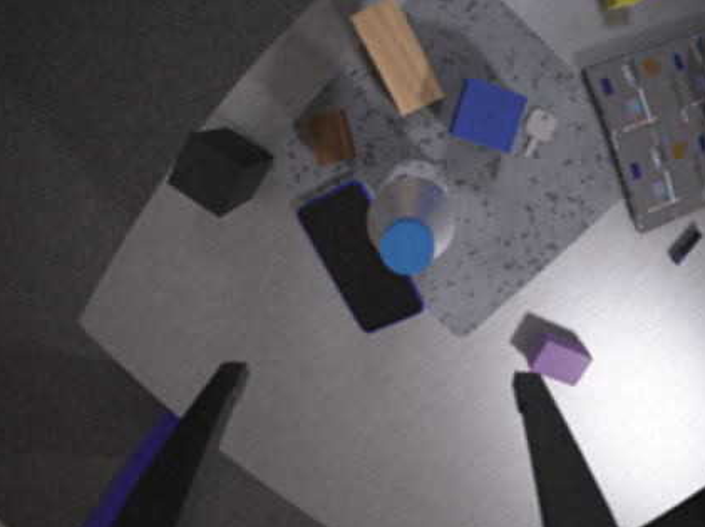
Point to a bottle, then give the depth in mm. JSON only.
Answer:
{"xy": [411, 201], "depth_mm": 266}

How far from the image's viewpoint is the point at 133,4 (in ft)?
3.675

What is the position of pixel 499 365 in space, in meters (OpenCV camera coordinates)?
(0.160, 0.110, 0.459)

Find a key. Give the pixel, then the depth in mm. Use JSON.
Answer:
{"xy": [540, 127], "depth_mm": 368}

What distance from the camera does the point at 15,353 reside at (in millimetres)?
1716

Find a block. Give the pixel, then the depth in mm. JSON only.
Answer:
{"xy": [488, 114], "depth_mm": 330}

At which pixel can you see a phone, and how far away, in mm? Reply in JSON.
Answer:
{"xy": [357, 258], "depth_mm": 433}

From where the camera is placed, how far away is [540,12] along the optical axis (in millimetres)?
334

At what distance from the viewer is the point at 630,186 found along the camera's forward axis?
1.180ft

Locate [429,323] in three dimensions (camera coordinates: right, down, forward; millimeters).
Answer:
(79, 62, 455)

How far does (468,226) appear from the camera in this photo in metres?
0.414

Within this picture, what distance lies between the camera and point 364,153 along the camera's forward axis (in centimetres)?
40.6

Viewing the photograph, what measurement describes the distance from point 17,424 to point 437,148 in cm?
268.8

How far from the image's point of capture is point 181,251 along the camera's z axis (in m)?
0.471

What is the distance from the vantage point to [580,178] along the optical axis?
37.9 centimetres

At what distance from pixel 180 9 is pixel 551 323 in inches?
50.47
